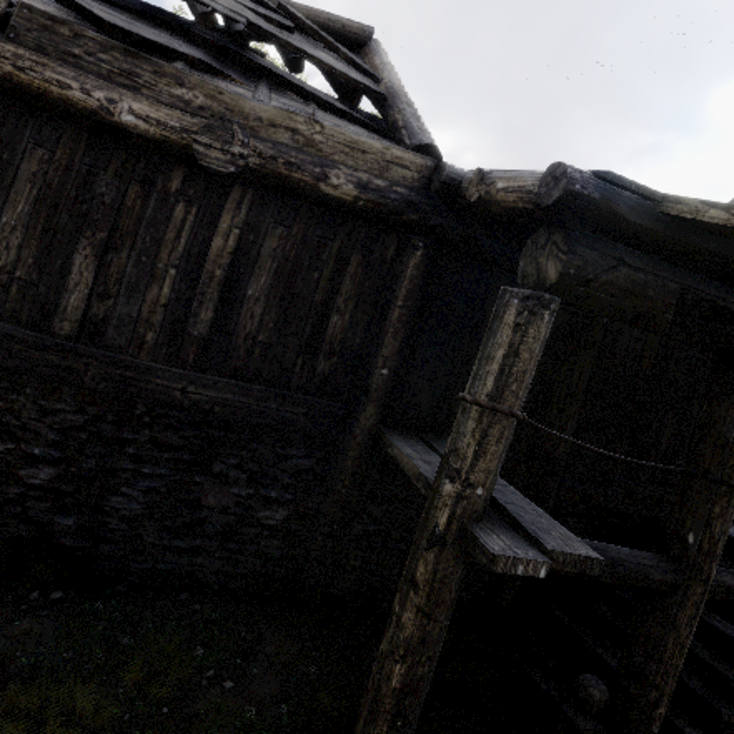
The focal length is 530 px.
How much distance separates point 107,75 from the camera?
4831mm

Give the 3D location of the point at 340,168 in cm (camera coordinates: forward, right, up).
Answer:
(561, -30, 209)

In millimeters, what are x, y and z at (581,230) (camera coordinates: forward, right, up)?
(4013, 1523, 985)

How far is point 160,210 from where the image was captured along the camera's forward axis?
5.12 m

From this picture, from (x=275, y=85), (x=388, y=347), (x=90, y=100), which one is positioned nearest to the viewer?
(x=90, y=100)

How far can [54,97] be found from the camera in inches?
183

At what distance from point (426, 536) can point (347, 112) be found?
507 centimetres

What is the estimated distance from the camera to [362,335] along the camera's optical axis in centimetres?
601

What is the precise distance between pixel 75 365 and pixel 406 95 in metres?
5.50

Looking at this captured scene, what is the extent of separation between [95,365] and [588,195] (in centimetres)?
452

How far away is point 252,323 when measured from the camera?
559 cm

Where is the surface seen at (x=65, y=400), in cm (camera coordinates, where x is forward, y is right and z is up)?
(502, -300, -33)

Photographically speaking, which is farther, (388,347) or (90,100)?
(388,347)

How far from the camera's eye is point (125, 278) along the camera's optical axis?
5.05 metres

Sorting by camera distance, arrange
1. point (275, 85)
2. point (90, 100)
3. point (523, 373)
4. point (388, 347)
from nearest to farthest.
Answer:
point (523, 373) → point (90, 100) → point (388, 347) → point (275, 85)

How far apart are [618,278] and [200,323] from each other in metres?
3.72

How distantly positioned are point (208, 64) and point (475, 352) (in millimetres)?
4363

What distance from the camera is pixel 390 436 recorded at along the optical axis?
5783 millimetres

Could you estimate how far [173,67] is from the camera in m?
5.03

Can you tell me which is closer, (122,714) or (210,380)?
(122,714)

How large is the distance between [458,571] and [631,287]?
98.3 inches

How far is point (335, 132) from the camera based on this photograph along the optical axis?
5.62 meters

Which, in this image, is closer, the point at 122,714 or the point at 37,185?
the point at 122,714
